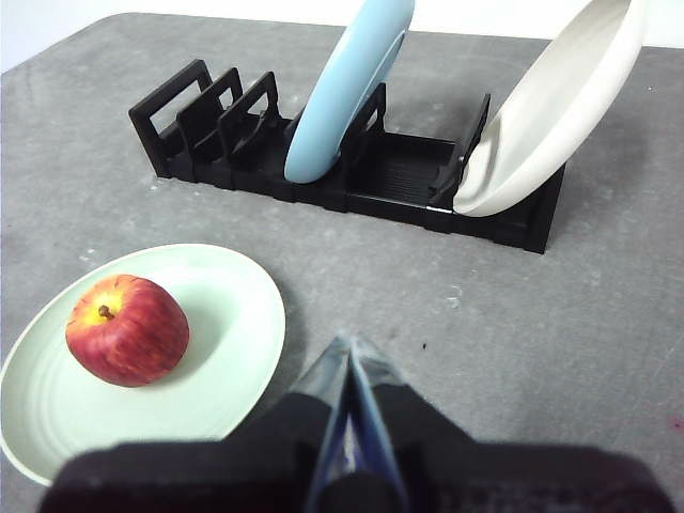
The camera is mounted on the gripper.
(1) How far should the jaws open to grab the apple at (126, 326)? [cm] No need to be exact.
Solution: 8
